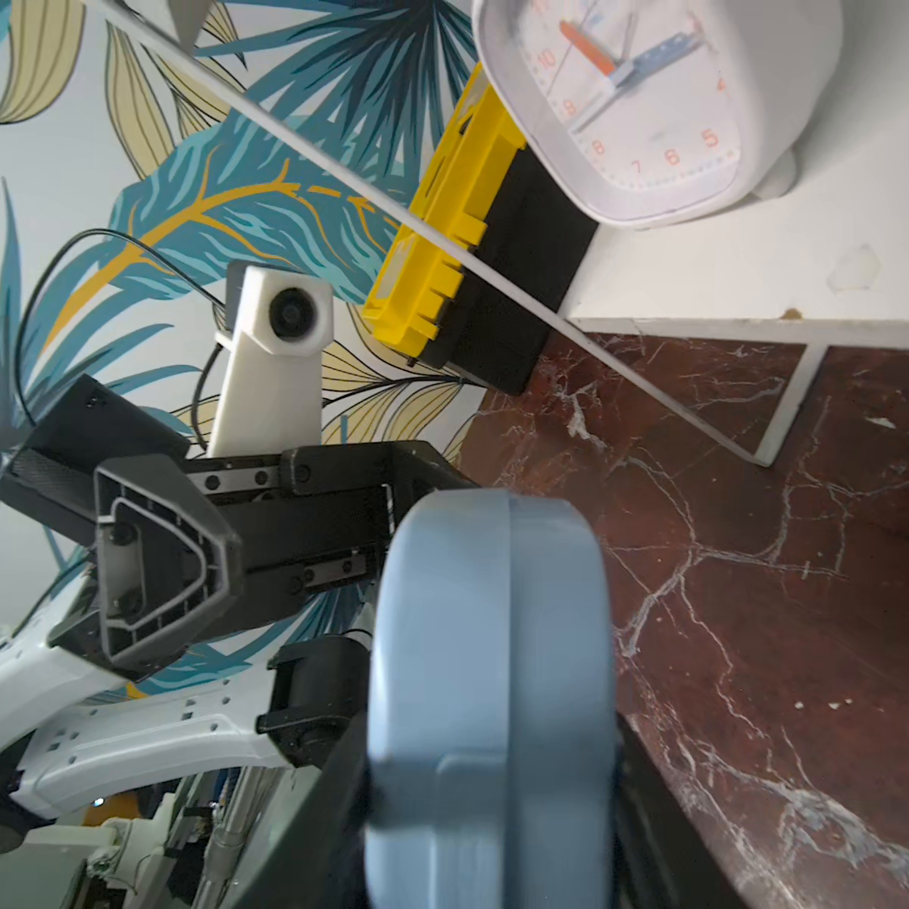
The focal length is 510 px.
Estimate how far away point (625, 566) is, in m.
0.365
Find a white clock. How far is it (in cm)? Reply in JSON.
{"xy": [656, 96], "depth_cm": 15.2}
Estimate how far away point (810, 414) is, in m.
0.293
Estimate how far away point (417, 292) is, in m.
0.517
